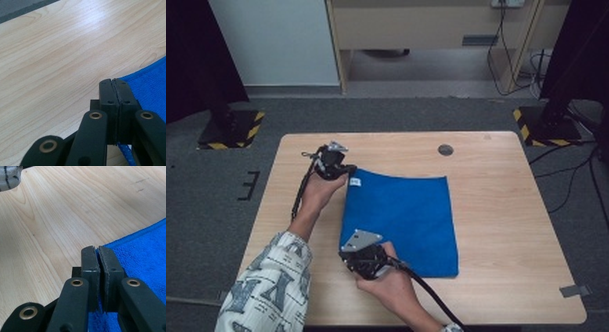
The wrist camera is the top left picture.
(1) In the actual world, point (1, 32) is how far from point (7, 10), in millimetres? A rough figure will do.
Solution: 1151 mm
(2) point (80, 39) vs point (37, 99), which is further away
Solution: point (80, 39)
(3) closest to cam between point (84, 60) and point (7, 10)?
Solution: point (84, 60)
(4) Estimate how far point (138, 68) lies from point (110, 46) in the physical scene. Report lengths in millimetres. A rough figure will do.
Solution: 52 mm
(5) Point (138, 68) is how far from the camera, in millimetres? A rough figure will do.
Solution: 193 mm
(6) What is the distance between the camera and point (110, 46), in millimetres? A rough figure will do.
Solution: 214 mm
(7) What is the depth value of point (1, 32), in millimetres? A rough figure will do.
Solution: 236 mm
